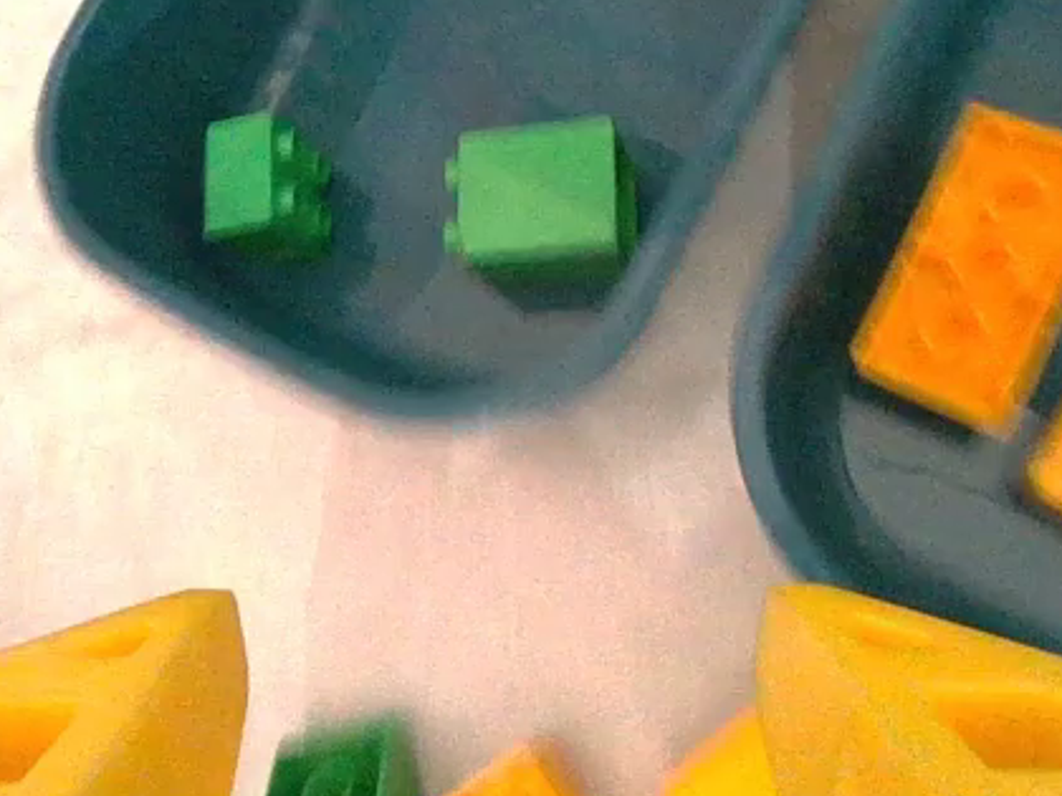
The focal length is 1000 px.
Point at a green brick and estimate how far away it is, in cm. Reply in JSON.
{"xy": [345, 787], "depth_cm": 23.2}
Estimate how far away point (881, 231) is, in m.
0.231
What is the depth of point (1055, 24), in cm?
24.0
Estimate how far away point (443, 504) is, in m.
0.256
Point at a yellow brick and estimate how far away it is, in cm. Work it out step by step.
Pixel: (974, 301)
Endpoints: (924, 406), (1053, 129)
Span in pixels = √((1053 − 924)² + (406 − 129)²) = 306 px
Actual span ≈ 6.6 cm
Depth = focal length × actual span / span in pixels = 1000 × 6.6 / 306 = 21.6 cm
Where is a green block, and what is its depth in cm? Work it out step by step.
Pixel: (547, 213)
Endpoints: (458, 199), (633, 199)
Span in pixels = 633 − 458 = 175 px
Actual span ≈ 4.2 cm
Depth = focal length × actual span / span in pixels = 1000 × 4.2 / 175 = 24.0 cm
